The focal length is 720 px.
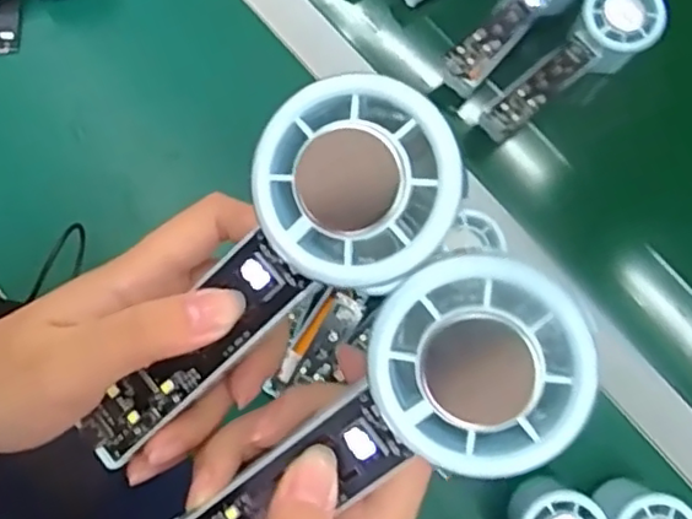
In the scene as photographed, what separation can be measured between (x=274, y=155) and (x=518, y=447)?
4.05 inches

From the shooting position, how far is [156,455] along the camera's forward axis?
234 mm

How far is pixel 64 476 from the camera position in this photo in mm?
280

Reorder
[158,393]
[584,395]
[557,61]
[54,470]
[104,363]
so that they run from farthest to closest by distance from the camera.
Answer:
[557,61] → [54,470] → [158,393] → [104,363] → [584,395]

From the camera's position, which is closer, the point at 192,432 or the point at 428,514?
the point at 192,432

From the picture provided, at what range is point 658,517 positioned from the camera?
47.7cm

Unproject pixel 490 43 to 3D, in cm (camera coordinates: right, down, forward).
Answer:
(11.1, -16.7, 55.6)

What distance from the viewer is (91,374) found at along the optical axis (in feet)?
0.686

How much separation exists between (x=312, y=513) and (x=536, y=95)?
42.2cm

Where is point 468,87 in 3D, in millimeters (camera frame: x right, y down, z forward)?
(97, -137, 574)

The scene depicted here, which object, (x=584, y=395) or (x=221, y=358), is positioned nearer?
(x=584, y=395)

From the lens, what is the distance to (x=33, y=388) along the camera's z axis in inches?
8.30

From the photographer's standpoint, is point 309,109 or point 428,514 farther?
point 428,514

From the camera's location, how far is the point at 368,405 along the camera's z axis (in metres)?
0.213

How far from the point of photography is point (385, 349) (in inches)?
7.74

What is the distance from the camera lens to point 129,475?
0.791 ft

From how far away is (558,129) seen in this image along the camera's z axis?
2.670 feet

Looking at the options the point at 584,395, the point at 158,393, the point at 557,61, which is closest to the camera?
the point at 584,395

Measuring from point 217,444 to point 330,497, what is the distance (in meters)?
0.050

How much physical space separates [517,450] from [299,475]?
0.202 feet

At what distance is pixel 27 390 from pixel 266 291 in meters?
0.078

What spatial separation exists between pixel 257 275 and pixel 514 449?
0.087 metres

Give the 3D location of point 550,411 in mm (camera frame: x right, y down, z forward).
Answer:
(53, 39, 191)
